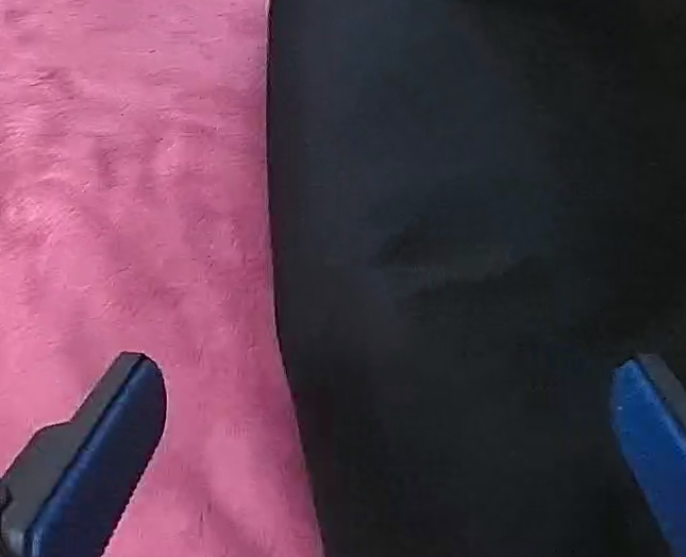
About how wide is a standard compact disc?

A standard compact disc is about 12 centimetres across.

Please determine how far apart the spot near x=570, y=239 and the point at x=410, y=39 are.

7.8 centimetres

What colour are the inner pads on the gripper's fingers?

Blue

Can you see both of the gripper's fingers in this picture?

Yes, one finger is visible on each side near the bottom.

I want to know how far the point at x=492, y=492 is from the camera.

14.6 centimetres

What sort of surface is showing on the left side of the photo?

A soft, fuzzy pink fabric

